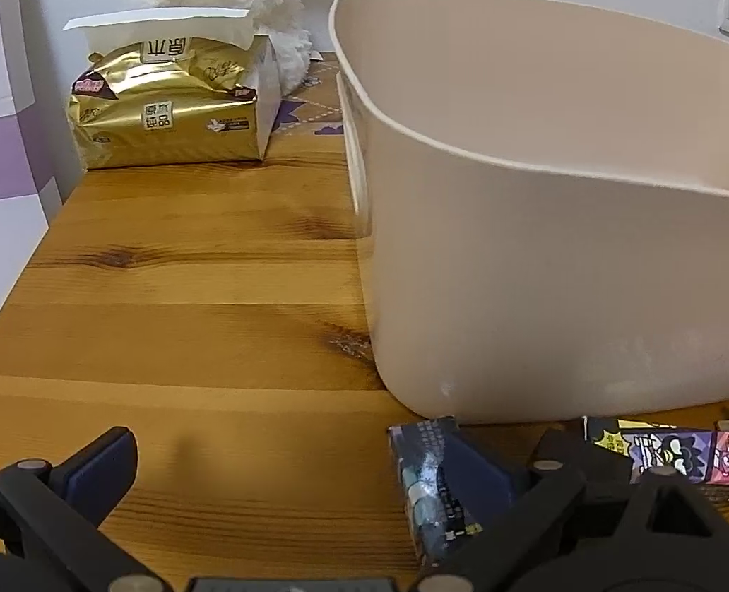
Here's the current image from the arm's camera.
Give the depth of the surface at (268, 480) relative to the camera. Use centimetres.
Roughly 18.1 cm
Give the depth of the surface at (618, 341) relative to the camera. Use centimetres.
Roughly 14.9 cm
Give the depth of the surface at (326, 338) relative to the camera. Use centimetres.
Roughly 23.2 cm
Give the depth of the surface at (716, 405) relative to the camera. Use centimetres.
Roughly 20.0 cm
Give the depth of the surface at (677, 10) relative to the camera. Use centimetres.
Roughly 47.8 cm
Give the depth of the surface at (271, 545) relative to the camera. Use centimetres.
Roughly 16.2 cm
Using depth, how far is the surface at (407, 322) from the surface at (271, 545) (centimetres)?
Roughly 8.7 cm
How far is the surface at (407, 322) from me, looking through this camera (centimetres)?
Roughly 16.1 cm
